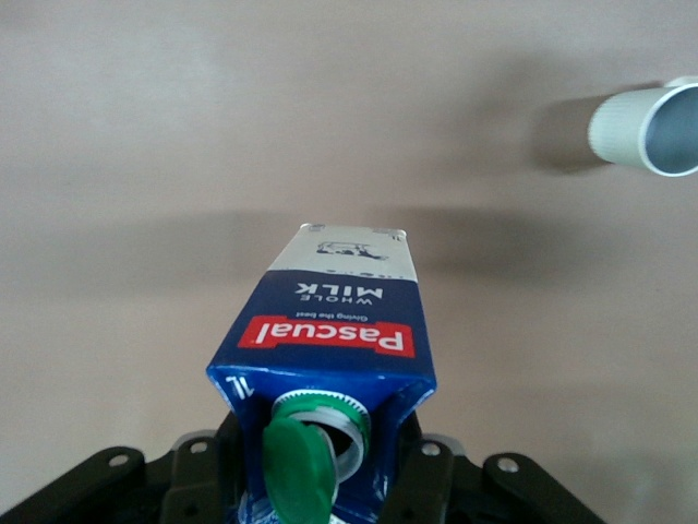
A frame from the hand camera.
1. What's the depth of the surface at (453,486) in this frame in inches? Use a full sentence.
The surface at (453,486) appears at a camera distance of 4.2 inches.
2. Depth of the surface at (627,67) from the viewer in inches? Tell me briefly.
The surface at (627,67) is at a depth of 18.0 inches.
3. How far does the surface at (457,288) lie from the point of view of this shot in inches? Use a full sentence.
Looking through the camera, the surface at (457,288) is about 21.5 inches away.
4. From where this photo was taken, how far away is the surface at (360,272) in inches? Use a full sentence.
Seen from the camera, the surface at (360,272) lies at a depth of 8.1 inches.
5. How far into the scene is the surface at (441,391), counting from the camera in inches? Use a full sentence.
As far as I can tell, the surface at (441,391) is 23.7 inches from the camera.
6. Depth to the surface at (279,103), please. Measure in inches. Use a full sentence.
Along the camera's viewing axis, the surface at (279,103) is 18.3 inches out.
